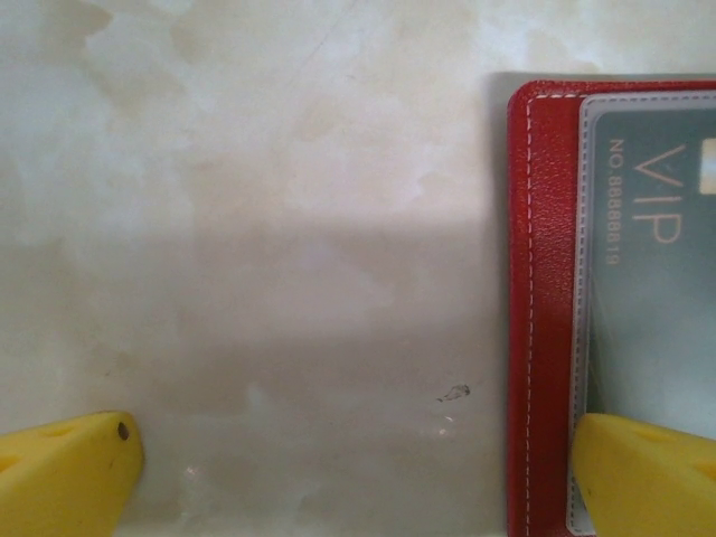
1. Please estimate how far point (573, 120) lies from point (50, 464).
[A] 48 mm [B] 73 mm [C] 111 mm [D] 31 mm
[C] 111 mm
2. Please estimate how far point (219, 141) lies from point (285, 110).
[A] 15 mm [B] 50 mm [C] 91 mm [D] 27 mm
[A] 15 mm
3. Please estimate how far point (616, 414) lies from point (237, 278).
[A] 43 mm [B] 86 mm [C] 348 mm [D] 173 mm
[B] 86 mm
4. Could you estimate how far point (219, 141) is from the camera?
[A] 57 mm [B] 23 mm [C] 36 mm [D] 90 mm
[D] 90 mm
